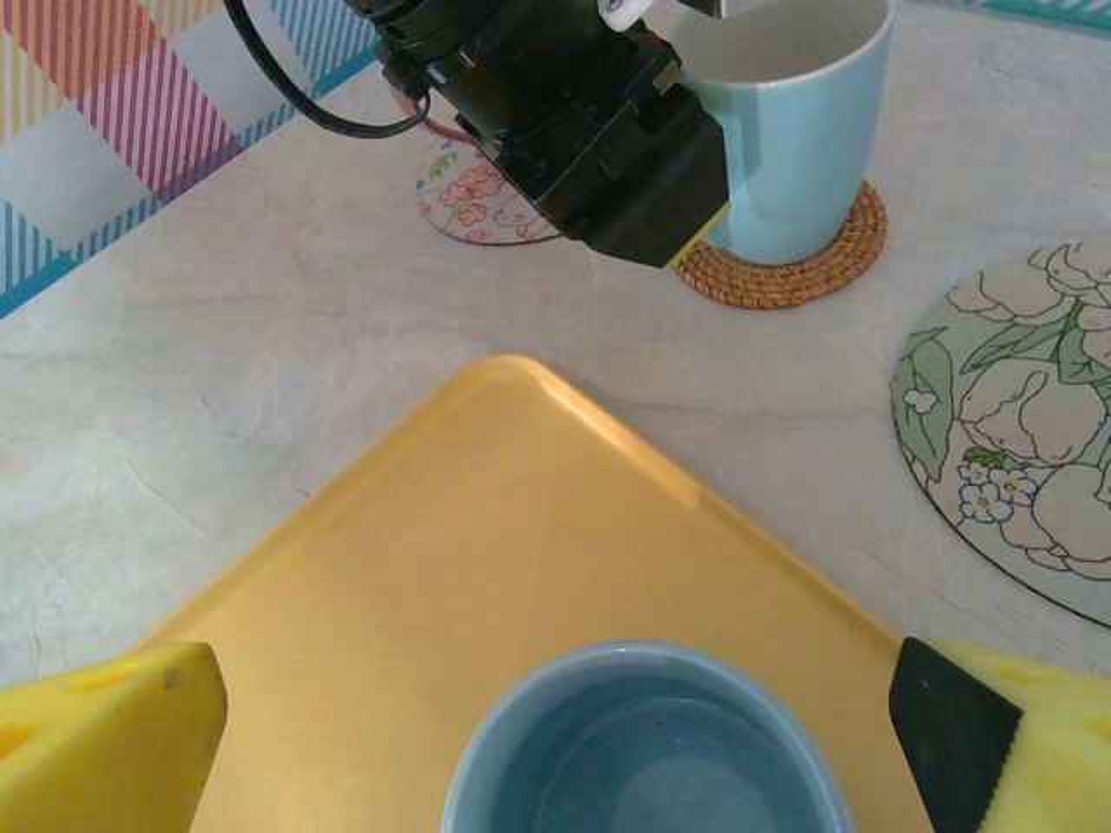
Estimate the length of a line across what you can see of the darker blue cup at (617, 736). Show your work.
True size ≈ 7.8 cm
Endpoints: (473, 736), (808, 736)
Size in pixels = 808 - 473 = 335 px
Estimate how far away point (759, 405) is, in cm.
29.8
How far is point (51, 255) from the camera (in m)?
0.566
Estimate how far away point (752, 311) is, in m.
0.327
